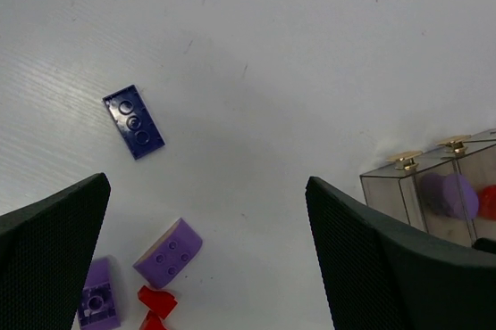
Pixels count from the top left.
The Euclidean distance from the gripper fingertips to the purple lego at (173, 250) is 7.4 inches.
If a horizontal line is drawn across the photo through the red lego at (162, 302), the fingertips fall above it.
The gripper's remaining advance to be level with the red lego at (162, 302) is 0.2 inches.
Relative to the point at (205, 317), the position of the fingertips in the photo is higher.
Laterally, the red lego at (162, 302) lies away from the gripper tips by 1.8 inches to the left.
